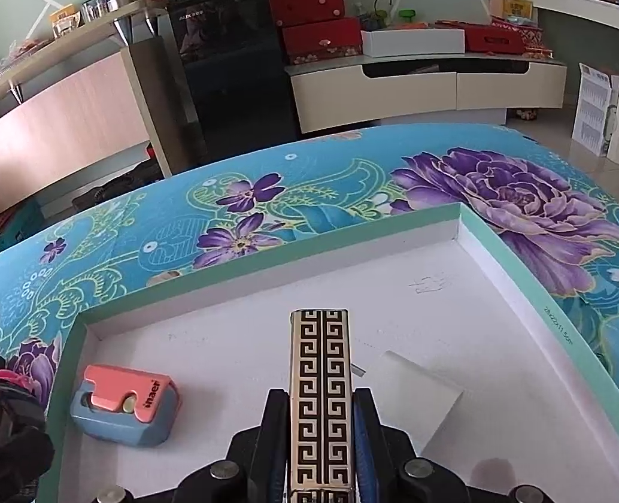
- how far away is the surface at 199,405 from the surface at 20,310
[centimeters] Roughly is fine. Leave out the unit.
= 26
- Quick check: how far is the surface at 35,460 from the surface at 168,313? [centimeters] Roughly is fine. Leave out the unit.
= 16
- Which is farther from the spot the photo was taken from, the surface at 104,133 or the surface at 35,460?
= surface at 104,133
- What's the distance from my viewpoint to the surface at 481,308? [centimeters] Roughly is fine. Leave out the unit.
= 20
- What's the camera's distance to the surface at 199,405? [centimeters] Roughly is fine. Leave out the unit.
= 19
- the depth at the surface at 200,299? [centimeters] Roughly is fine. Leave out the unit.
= 24
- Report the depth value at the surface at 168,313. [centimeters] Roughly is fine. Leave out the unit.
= 24
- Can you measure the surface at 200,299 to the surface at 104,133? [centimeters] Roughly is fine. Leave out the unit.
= 137
